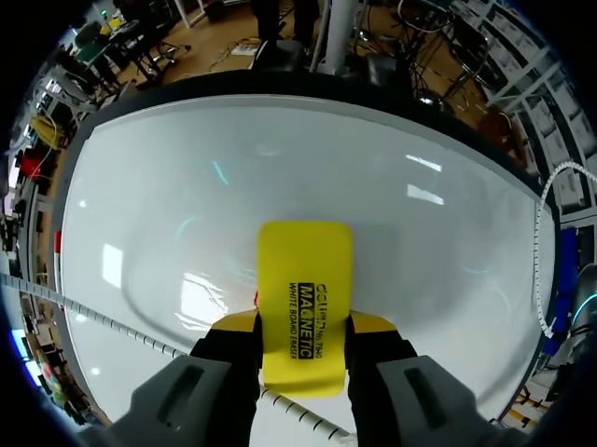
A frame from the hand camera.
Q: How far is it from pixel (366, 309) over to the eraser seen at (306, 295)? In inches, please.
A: 2.2 inches.
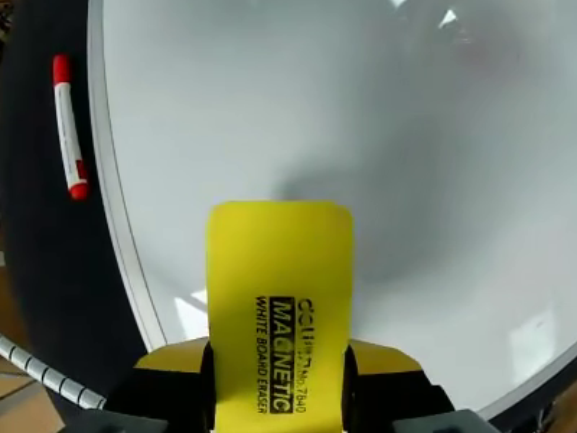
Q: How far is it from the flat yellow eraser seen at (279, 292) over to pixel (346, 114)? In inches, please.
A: 5.1 inches.
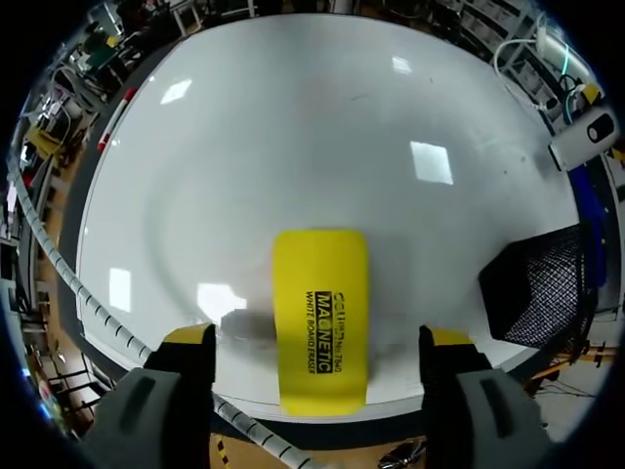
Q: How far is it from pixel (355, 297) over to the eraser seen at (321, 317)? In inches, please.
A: 0.8 inches.
